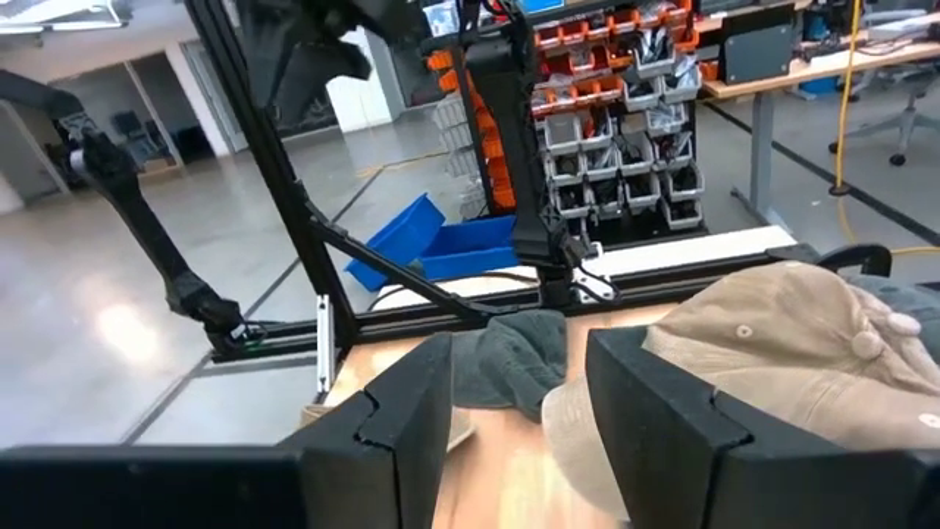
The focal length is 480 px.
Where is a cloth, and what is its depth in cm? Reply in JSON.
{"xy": [510, 354], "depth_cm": 59.7}
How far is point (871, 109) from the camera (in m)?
3.19
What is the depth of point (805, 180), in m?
2.65
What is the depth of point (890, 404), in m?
0.22
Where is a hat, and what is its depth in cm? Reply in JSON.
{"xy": [782, 335], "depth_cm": 29.4}
